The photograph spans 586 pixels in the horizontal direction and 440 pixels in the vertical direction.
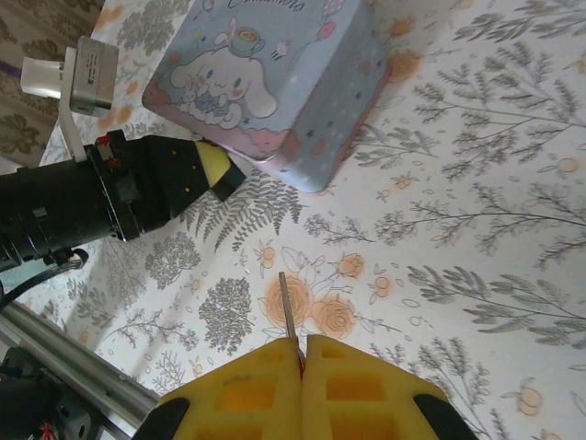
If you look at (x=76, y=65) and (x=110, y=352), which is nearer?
(x=76, y=65)

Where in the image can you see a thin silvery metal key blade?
(289, 307)

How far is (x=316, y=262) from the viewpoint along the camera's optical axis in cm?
27.3

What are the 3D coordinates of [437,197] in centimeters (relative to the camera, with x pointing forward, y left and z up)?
(24.0, -9.7, 1.5)

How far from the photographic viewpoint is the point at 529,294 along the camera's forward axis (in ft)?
0.657

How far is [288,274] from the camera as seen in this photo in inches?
11.11

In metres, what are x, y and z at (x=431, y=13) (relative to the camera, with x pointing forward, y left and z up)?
(0.281, -0.110, 0.164)

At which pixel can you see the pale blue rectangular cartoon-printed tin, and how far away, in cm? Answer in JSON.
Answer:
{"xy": [276, 82], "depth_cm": 24.1}

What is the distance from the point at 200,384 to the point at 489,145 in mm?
234

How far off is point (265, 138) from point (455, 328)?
0.544 ft

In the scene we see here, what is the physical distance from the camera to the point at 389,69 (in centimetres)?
28.1

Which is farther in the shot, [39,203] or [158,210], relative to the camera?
[158,210]

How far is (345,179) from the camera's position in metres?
0.280

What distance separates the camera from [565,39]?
0.744ft

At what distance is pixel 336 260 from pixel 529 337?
0.413 ft

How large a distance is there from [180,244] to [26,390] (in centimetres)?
21.9

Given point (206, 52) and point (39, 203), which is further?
point (206, 52)

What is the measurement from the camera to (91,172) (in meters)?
0.228

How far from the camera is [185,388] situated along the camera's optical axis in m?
0.068
